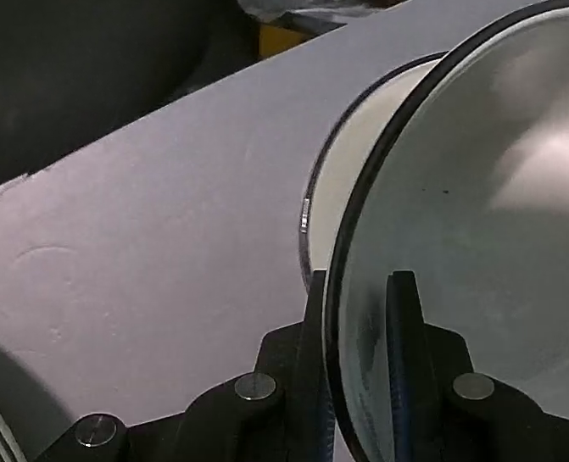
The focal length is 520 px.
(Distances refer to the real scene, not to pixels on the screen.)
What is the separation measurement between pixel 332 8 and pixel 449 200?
0.615 metres

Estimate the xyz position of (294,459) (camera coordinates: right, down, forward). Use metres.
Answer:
(0.001, 0.034, 0.071)

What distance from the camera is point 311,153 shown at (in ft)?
0.715

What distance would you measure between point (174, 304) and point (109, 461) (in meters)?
0.153

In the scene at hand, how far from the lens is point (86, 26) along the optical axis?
17.17 inches

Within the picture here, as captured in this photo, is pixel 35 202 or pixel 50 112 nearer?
pixel 35 202

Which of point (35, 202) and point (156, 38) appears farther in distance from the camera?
point (156, 38)

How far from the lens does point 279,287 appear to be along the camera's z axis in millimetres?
219

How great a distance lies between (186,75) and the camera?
47.8 centimetres

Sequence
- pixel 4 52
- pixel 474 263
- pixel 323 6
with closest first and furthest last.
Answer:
pixel 474 263
pixel 4 52
pixel 323 6

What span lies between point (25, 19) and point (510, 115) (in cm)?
48.1

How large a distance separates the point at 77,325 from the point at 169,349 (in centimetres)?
4.3

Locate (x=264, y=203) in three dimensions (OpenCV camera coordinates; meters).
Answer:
(-0.009, -0.011, 0.218)

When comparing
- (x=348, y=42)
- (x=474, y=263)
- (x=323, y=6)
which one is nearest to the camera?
(x=474, y=263)

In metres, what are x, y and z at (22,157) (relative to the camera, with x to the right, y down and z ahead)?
(-0.258, -0.062, 0.459)

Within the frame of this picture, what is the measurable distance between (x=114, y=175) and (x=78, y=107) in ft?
0.895

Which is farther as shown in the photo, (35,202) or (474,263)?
(35,202)

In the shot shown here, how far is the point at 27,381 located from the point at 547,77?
0.243 metres

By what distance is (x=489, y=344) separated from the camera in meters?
0.135

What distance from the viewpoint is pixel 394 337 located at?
94mm

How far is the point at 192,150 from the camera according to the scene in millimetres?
218

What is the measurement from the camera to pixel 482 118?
0.116 m

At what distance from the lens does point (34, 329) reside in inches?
8.63
